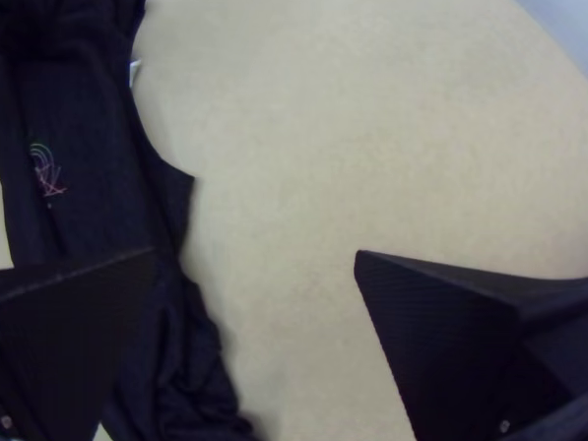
**Question:** How far does the surface at column 328, row 274 sit from the surface at column 119, row 330, in cm?
**Answer:** about 16.8 cm

**Question:** Report the depth value at the surface at column 119, row 330. (in cm)
**Answer:** about 8.0 cm

**Question:** Along the viewing direction, how far away is the surface at column 79, row 66, in cm?
**Answer:** about 20.6 cm

**Question:** Between the surface at column 245, row 146 and the surface at column 79, row 66, how far is it, in cm?
**Answer:** about 15.1 cm

**Question:** What's the distance from my viewpoint to the surface at column 328, row 274, in cm?
**Answer:** about 23.2 cm

**Question:** Of the two, the surface at column 245, row 146 and the surface at column 489, row 417, which one is farther back?
**Answer:** the surface at column 245, row 146

**Question:** Let me know the depth of the surface at column 229, row 295. (in cm)
**Answer:** about 23.0 cm

**Question:** How far is the surface at column 489, row 417 from the surface at column 399, row 219, in cm?
**Answer:** about 19.2 cm

